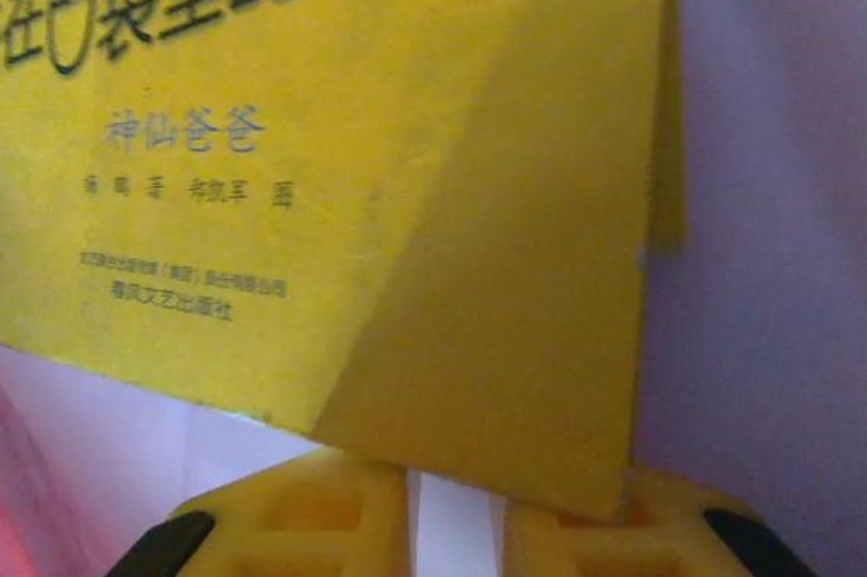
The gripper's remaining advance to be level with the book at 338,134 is 0.2 inches.
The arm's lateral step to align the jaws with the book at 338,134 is 0.6 inches to the left.
